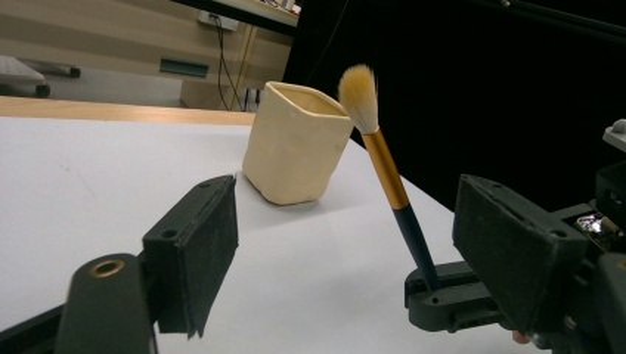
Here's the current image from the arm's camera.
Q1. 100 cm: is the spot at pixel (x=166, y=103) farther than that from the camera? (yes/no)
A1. yes

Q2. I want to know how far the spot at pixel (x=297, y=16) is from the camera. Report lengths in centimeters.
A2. 142.5 cm

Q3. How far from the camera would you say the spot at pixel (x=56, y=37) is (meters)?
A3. 1.107 m

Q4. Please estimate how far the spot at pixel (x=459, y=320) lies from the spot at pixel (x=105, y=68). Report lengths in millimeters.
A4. 1497 mm

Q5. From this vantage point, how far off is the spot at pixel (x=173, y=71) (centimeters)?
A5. 141.3 cm

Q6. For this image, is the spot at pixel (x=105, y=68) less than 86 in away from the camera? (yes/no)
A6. yes

